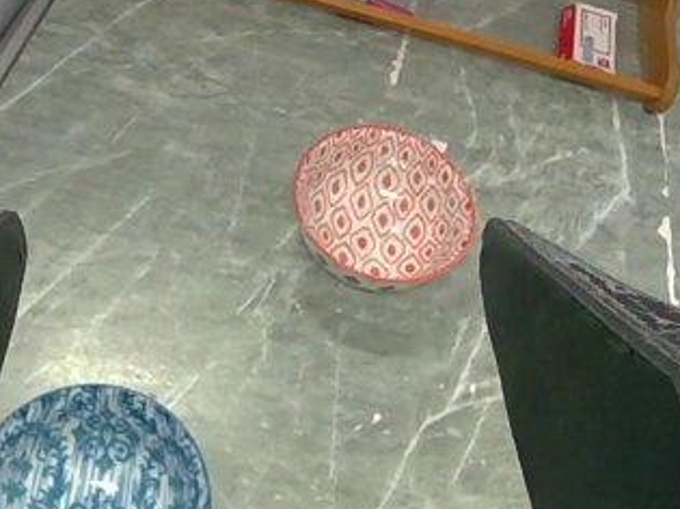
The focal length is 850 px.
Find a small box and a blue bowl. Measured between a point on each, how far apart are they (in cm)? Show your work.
Small box: at (588, 33), depth: about 71.1 cm
Blue bowl: at (89, 501), depth: about 44.5 cm
Offset across the image: about 46.2 cm
Depth offset = 71.1 - 44.5 = 26.6 cm
Total distance = sqrt(offset across the image^2 + depth offset^2) = sqrt(46.2^2 + 26.6^2) = 53.3 cm
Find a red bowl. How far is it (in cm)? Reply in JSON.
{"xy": [381, 199], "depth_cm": 58.4}
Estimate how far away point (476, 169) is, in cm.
63.3
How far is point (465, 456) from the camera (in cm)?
50.0
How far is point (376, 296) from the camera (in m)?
0.556
